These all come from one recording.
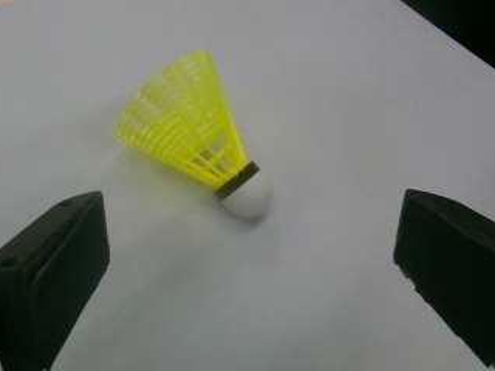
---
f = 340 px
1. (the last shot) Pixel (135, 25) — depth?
Relative to the camera, pixel (135, 25) sits at a depth of 244 mm.
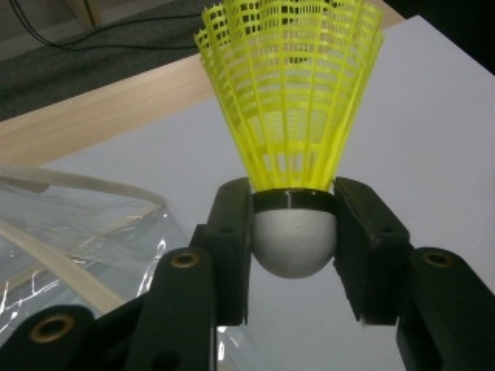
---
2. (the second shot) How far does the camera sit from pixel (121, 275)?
Pixel (121, 275) sits 326 mm from the camera.
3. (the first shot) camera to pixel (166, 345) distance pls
From where the picture was taken, pixel (166, 345) is about 139 mm away.
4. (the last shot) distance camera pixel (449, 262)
Relative to the camera, pixel (449, 262) sits at a depth of 69 mm.
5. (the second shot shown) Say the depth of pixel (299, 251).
From where the picture was taken, pixel (299, 251) is about 90 mm away.
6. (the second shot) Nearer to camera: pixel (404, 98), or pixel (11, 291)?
Between pixel (404, 98) and pixel (11, 291), the one that comes first in depth is pixel (11, 291).
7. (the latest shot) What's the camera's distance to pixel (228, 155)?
The scene depth at pixel (228, 155) is 406 mm.
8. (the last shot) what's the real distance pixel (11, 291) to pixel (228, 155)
A straight line from pixel (11, 291) to pixel (228, 155) would be 252 mm long.
